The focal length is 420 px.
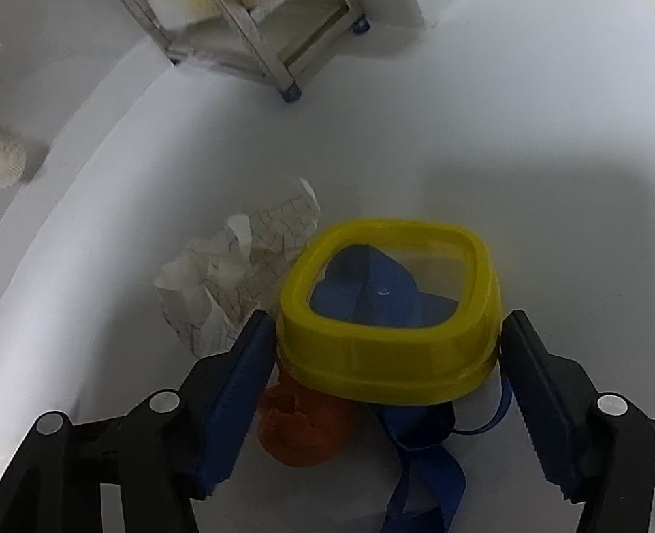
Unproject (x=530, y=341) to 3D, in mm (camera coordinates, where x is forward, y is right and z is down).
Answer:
(93, 49, 19)

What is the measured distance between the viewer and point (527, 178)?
0.154m

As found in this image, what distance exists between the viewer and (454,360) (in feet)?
0.336

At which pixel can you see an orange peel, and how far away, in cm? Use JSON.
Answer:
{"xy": [301, 430], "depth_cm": 12.4}

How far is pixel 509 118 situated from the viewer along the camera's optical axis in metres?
0.170

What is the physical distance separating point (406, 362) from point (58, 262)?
0.327 meters

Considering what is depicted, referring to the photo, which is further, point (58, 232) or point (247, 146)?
point (58, 232)

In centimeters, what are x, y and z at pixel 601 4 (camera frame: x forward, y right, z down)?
(17.1, 15.8, -15.3)

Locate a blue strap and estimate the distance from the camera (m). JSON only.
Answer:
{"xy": [420, 501], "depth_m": 0.121}

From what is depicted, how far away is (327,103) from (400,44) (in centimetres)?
6.0

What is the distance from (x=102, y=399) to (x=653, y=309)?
0.895ft

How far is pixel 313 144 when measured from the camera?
219 millimetres

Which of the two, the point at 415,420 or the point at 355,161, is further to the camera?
the point at 355,161

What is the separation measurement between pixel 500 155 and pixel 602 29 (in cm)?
10.9

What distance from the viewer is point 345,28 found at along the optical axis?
0.242m

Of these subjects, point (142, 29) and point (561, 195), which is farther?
point (142, 29)

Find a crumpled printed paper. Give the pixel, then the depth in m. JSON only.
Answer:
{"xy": [222, 277], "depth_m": 0.138}

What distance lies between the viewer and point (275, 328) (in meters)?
0.119

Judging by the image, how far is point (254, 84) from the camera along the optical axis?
277mm

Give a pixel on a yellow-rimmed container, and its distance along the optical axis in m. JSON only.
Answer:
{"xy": [391, 311], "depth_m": 0.121}

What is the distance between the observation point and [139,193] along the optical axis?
0.284 metres
